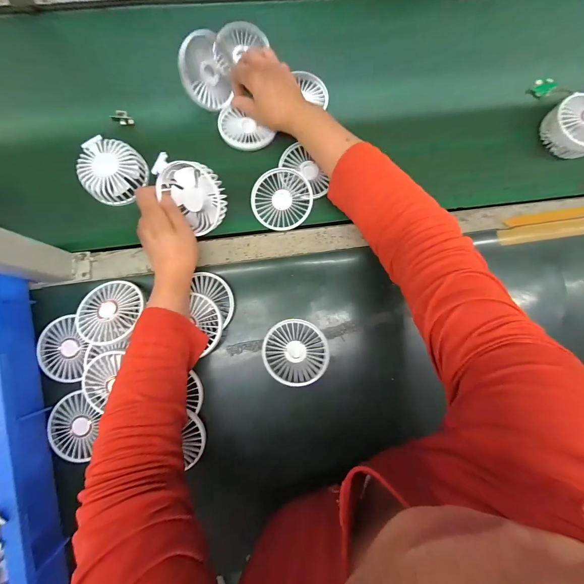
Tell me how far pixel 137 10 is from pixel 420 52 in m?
0.503

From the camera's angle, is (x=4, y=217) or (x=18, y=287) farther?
(x=4, y=217)

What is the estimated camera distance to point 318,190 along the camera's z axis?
0.426 m

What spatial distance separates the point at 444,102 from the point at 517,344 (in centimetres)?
54.1

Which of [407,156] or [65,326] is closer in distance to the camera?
[65,326]

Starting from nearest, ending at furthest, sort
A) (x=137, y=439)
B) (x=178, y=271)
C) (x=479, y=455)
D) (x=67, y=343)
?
(x=479, y=455) < (x=137, y=439) < (x=178, y=271) < (x=67, y=343)

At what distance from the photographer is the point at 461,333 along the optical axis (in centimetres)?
24.0

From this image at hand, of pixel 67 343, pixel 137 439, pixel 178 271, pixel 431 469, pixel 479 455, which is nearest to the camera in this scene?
pixel 479 455

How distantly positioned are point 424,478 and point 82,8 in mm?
772

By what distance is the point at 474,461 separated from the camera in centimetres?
20.3

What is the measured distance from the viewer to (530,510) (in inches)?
6.43

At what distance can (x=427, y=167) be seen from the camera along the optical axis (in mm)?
604

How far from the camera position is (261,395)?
0.428 meters

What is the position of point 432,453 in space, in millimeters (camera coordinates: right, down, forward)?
(120, 137, 240)

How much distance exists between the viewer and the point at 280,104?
0.375 meters

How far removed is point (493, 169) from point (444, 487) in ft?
1.756

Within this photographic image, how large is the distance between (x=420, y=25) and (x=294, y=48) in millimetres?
249

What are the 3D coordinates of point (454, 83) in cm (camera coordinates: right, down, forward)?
(30.1, -38.5, 52.4)

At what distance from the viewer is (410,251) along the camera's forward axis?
11.87 inches

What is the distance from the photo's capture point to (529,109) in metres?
0.450

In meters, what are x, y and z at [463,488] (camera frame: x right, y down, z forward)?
(0.120, 0.138, 0.199)

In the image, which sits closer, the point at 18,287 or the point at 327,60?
the point at 18,287

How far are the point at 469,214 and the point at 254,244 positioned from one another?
32.5cm
